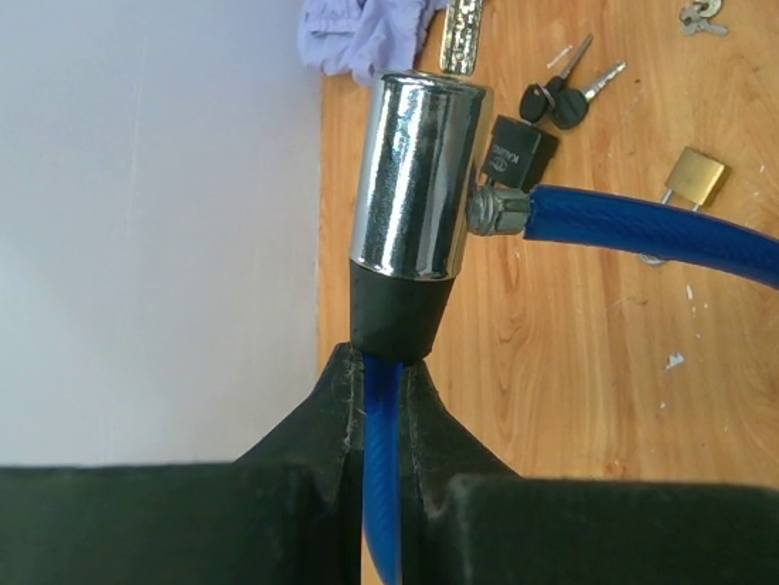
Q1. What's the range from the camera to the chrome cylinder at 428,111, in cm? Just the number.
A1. 11.3

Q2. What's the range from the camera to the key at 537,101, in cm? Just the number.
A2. 46.6

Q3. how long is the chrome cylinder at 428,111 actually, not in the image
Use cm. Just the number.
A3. 3.9

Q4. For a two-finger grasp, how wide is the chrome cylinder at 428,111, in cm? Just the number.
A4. 2.2

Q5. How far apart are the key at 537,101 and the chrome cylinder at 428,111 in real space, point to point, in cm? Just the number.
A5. 38.6

